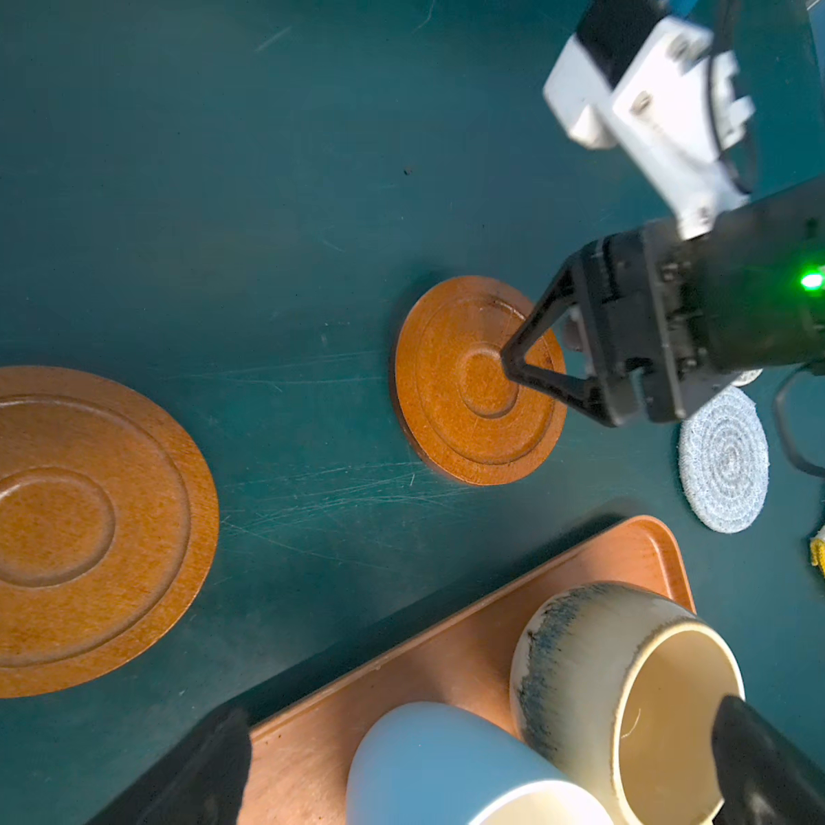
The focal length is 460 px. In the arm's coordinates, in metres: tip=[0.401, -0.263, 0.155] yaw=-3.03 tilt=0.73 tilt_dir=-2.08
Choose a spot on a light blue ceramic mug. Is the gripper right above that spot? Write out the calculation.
Light blue ceramic mug: pixel (440, 768)
Going straight down, the gripper lands at: (333, 596)
Gap right in the picture ~ 0.024 m
Gap up in the picture ~ -0.045 m
Picture right, in the arm's axes = (cos(yaw), sin(yaw)) = (cos(-3.03), sin(-3.03)) = (-0.994, -0.111)
Picture up, in the arm's axes = (-sin(yaw), cos(yaw)) = (0.111, -0.994)
Move = gap right * picture right + gap up * picture up = 0.024 * (-0.994, -0.111) + (-0.045) * (0.111, -0.994) = (-0.029, 0.042) m
New position = tip + move = (0.401, -0.263) + (-0.029, 0.042) = (0.372, -0.221) m
Length of the move = sqrt((-0.029)**2 + 0.042**2) = 0.051 m
Lined up (within 0.02 m)? 0.051 >= 0.02, so no
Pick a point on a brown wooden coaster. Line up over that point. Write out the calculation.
Brown wooden coaster: pixel (23, 496)
Going straight down, the gripper lands at: (333, 596)
Gap right in the picture ~ -0.110 m
Gap up in the picture ~ 0.044 m
Picture right, in the arm's axes = (cos(yaw), sin(yaw)) = (cos(-3.03), sin(-3.03)) = (-0.994, -0.111)
Picture up, in the arm's axes = (-sin(yaw), cos(yaw)) = (0.111, -0.994)
Move = gap right * picture right + gap up * picture up = -0.110 * (-0.994, -0.111) + 0.044 * (0.111, -0.994) = (0.114, -0.032) m
New position = tip + move = (0.401, -0.263) + (0.114, -0.032) = (0.515, -0.295) m
Length of the move = sqrt(0.114**2 + (-0.032)**2) = 0.118 m
Lined up to begin with (within 0.02 m)? 0.118 >= 0.02, so no
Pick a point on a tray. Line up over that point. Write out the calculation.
Tray: pixel (454, 665)
Going straight down, the gripper lands at: (333, 596)
Gap right in the picture ~ 0.062 m
Gap up in the picture ~ -0.038 m
Picture right, in the arm's axes = (cos(yaw), sin(yaw)) = (cos(-3.03), sin(-3.03)) = (-0.994, -0.111)
Picture up, in the arm's axes = (-sin(yaw), cos(yaw)) = (0.111, -0.994)
Move = gap right * picture right + gap up * picture up = 0.062 * (-0.994, -0.111) + (-0.038) * (0.111, -0.994) = (-0.066, 0.031) m
New position = tip + move = (0.401, -0.263) + (-0.066, 0.031) = (0.335, -0.232) m
Length of the move = sqrt((-0.066)**2 + 0.031**2) = 0.073 m
Lined up to begin with (within 0.02 m)? 0.073 >= 0.02, so no
